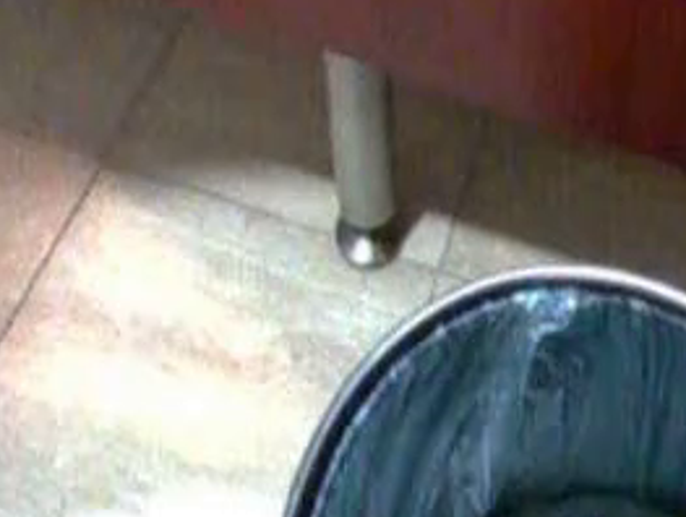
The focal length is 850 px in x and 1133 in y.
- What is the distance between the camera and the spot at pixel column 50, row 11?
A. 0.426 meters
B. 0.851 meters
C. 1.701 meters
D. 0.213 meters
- B
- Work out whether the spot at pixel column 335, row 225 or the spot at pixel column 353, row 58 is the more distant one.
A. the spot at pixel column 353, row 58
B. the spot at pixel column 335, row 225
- B
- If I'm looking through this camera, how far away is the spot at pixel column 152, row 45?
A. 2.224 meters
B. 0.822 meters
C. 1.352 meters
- B
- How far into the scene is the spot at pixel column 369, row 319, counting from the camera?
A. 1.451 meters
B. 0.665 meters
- B
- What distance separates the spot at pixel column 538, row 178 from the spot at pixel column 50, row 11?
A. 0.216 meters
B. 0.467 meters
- B
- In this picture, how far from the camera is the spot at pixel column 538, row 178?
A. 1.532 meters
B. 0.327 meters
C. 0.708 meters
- C
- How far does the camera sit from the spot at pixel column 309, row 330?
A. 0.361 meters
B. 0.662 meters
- B
